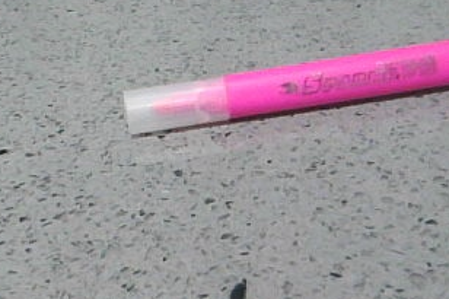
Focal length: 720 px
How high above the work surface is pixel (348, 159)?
roughly 0 mm
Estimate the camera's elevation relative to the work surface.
roughly 137 mm
